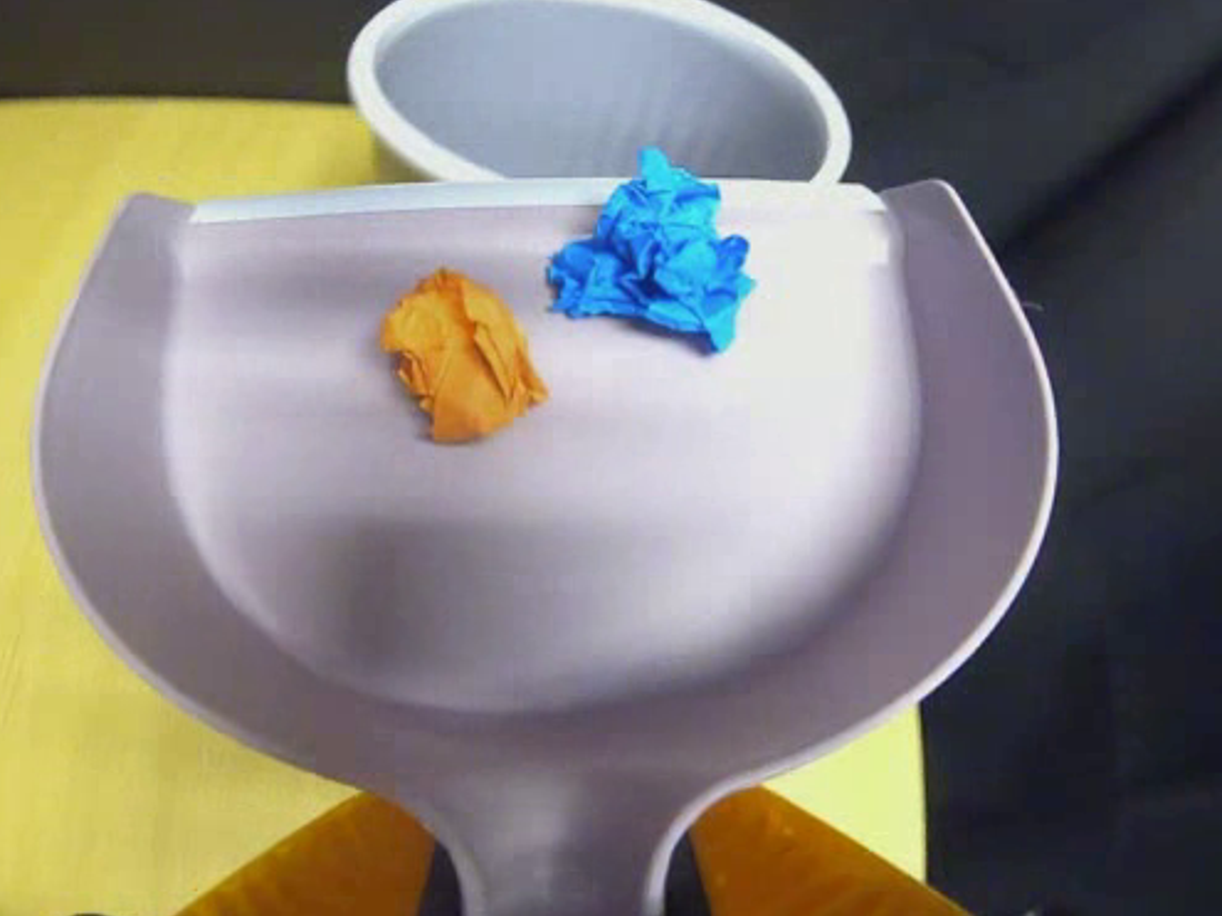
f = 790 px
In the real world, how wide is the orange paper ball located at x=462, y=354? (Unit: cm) 3.0 centimeters
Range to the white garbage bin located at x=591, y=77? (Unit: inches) Somewhere near 16.7 inches.
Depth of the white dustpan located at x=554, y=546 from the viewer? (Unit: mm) Looks like 167 millimeters.
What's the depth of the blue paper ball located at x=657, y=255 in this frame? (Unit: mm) 176 millimeters.
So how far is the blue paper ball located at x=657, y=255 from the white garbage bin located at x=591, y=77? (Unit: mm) ~309 millimeters
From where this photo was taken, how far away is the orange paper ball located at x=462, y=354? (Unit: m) About 0.177 meters.
